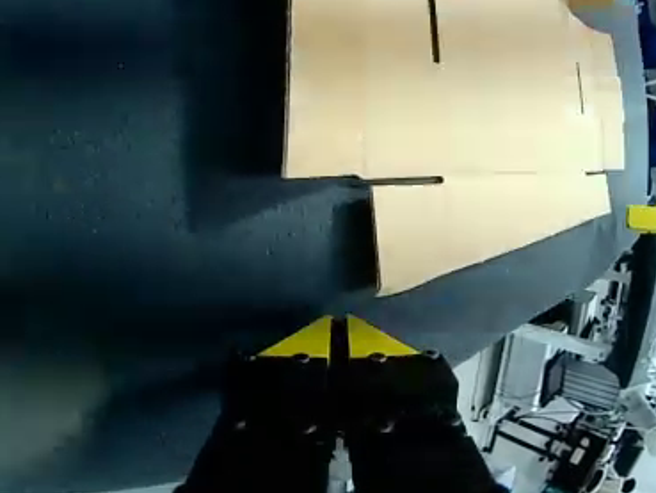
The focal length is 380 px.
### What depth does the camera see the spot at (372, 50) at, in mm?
113

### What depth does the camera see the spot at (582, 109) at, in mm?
235

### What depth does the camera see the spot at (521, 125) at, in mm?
176

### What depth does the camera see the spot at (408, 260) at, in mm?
133

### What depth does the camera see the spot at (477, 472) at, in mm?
58

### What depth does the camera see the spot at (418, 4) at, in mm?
122

